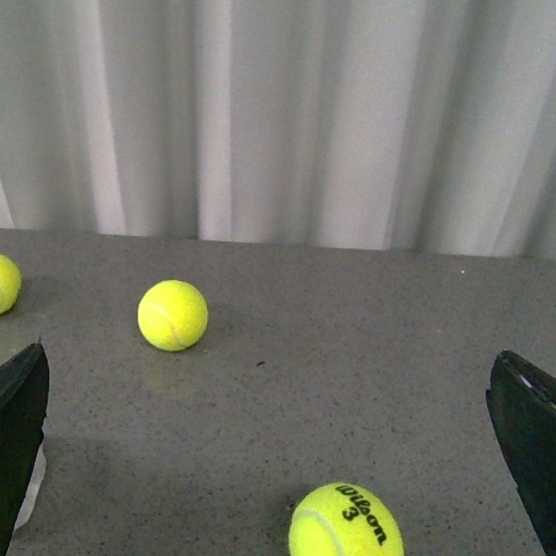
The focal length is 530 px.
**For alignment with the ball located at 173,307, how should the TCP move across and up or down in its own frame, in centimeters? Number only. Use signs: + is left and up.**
(+5.0, -23.0)

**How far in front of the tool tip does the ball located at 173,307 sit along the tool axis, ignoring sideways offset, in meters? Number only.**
0.324

